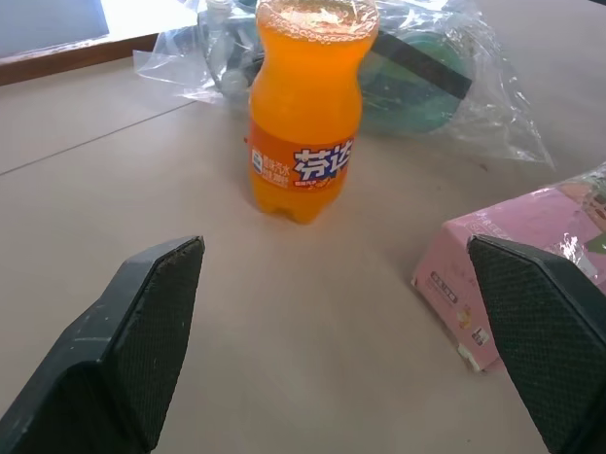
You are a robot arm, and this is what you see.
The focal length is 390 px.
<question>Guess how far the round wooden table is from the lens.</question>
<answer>I'd need a view that shows the round wooden table, and this one doesn't.</answer>
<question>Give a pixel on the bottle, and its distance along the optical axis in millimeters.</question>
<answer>column 306, row 112, 179 millimeters</answer>
